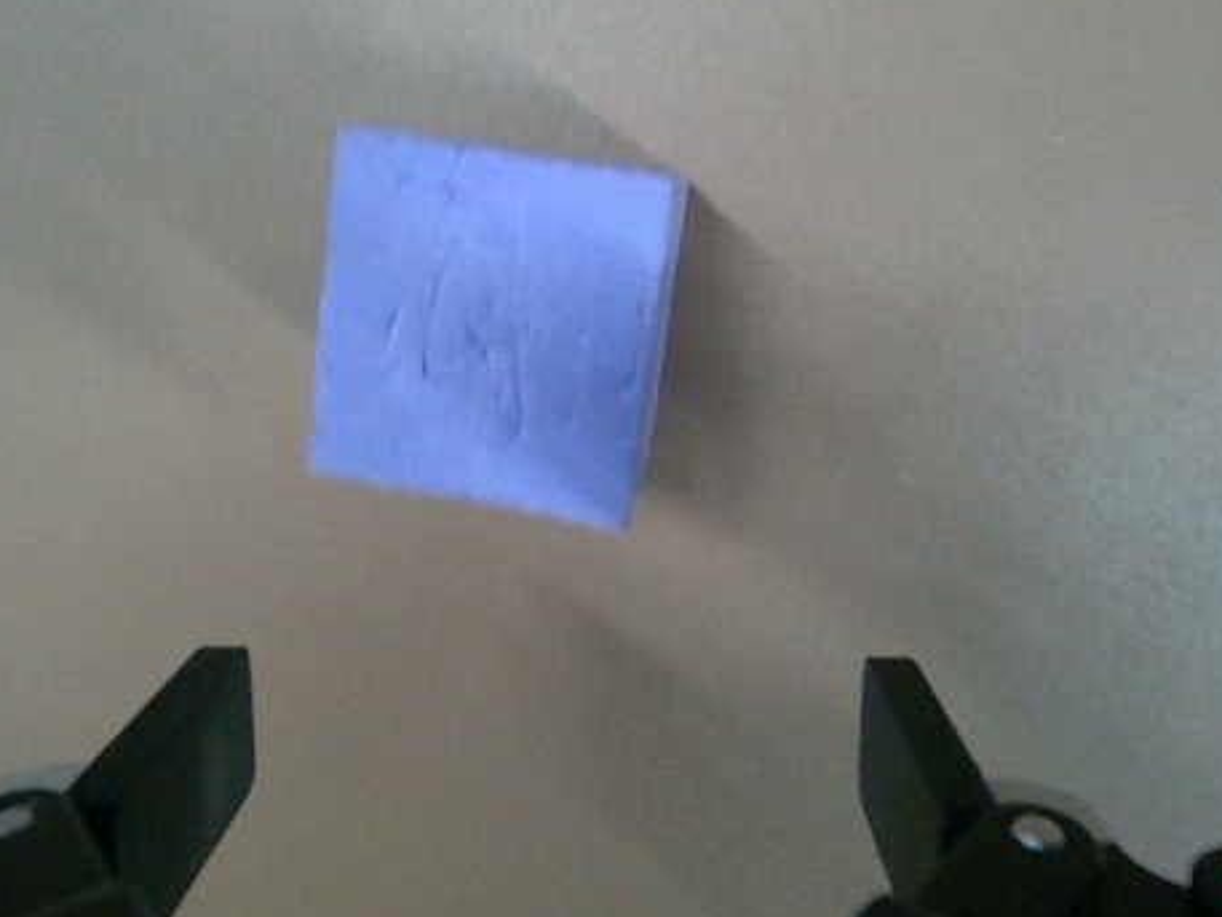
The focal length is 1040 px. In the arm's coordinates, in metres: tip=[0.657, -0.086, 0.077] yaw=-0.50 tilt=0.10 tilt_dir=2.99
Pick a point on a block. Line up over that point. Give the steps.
Block: pixel (498, 282)
Spot straight below the gripper: (611, 539)
Offset right in the picture ~ -0.011 m
Offset up in the picture ~ 0.067 m
Picture right, in the arm's axes = (cos(yaw), sin(yaw)) = (cos(-0.50), sin(-0.50)) = (0.878, -0.479)
Picture up, in the arm's axes = (-sin(yaw), cos(yaw)) = (0.479, 0.878)
Move = offset right * picture right + offset up * picture up = -0.011 * (0.878, -0.479) + 0.067 * (0.479, 0.878) = (0.022, 0.064) m
Goal = tip + move = (0.657, -0.086) + (0.022, 0.064) = (0.679, -0.022) m
Distance to move = sqrt(0.022**2 + 0.064**2) = 0.068 m
Lined up before moving (within 0.02 m)? 0.068 >= 0.02, so no
